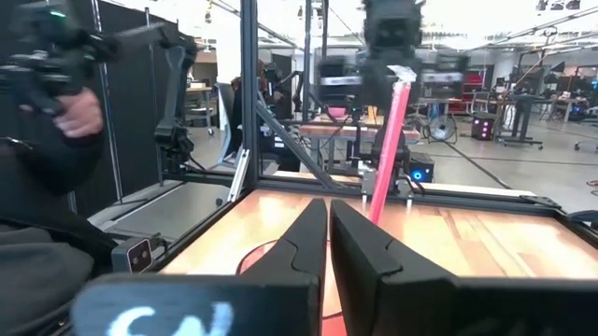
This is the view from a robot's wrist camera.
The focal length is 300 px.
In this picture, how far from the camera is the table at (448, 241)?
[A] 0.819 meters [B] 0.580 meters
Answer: B
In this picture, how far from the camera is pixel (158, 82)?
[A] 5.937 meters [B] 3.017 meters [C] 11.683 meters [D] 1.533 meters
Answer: B
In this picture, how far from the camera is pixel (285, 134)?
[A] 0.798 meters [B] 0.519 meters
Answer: A
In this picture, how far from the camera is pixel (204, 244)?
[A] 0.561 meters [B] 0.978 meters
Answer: A
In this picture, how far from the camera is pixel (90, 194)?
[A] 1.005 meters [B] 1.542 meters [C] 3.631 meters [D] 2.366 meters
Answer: D
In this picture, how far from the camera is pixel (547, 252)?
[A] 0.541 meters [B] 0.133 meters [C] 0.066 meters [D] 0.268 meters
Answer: A
